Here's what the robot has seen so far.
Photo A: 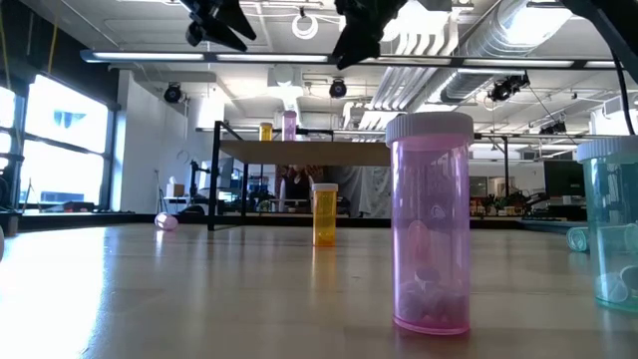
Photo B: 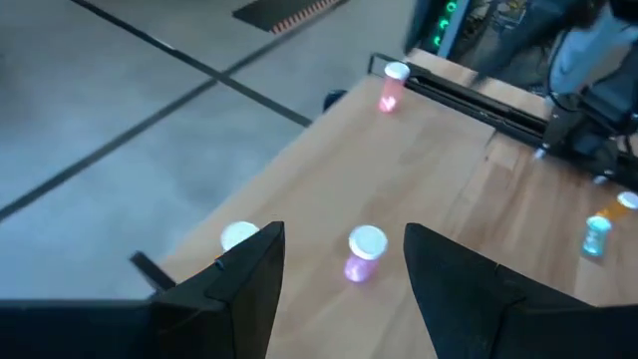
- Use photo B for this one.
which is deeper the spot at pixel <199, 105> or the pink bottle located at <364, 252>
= spot at pixel <199, 105>
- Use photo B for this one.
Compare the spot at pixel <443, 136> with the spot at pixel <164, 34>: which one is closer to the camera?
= spot at pixel <443, 136>
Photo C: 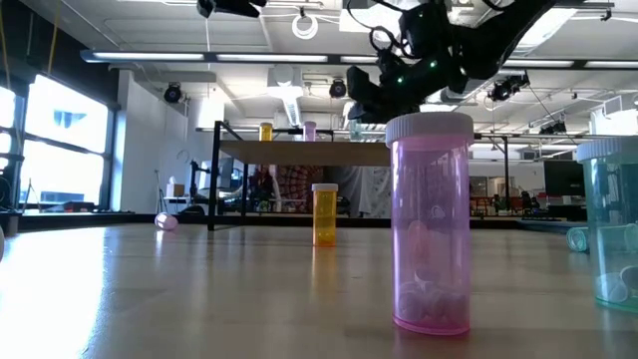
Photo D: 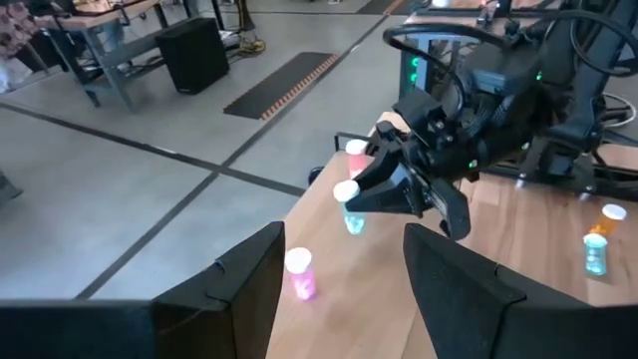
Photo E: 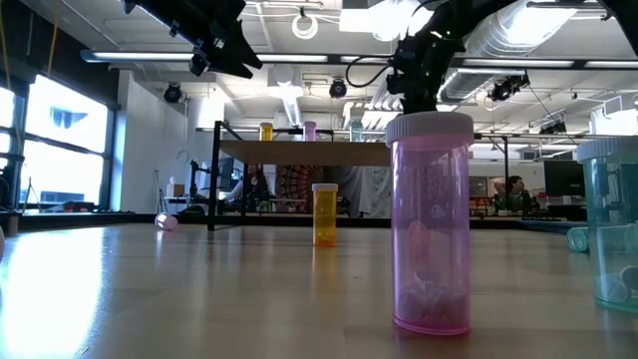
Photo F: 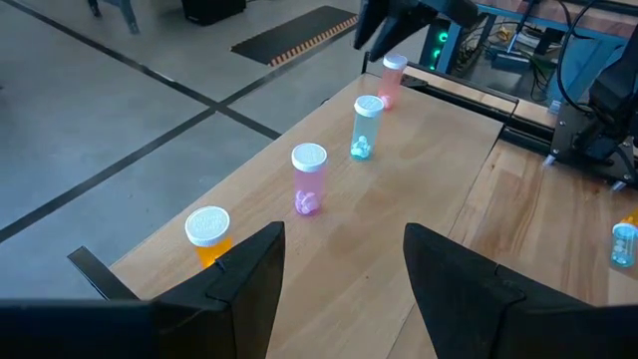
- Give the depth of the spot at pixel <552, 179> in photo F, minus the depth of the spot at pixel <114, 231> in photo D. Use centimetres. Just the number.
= -133.4
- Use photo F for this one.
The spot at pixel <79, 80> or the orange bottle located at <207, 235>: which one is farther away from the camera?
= spot at pixel <79, 80>
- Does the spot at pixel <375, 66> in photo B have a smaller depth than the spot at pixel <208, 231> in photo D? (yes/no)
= Yes
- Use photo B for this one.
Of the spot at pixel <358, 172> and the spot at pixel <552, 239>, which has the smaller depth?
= spot at pixel <358, 172>
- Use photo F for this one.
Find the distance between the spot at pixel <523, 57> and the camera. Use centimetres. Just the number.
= 216.8
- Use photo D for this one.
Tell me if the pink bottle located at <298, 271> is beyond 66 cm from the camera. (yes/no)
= No
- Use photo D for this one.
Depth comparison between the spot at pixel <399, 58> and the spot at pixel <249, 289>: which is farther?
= spot at pixel <399, 58>
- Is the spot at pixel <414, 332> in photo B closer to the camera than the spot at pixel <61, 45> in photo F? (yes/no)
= Yes
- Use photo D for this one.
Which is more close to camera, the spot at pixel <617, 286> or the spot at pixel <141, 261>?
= spot at pixel <617, 286>
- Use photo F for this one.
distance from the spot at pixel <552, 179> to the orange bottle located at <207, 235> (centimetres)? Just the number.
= 58.6
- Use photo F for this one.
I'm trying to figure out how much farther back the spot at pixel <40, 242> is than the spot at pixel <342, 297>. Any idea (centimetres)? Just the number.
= 112.1
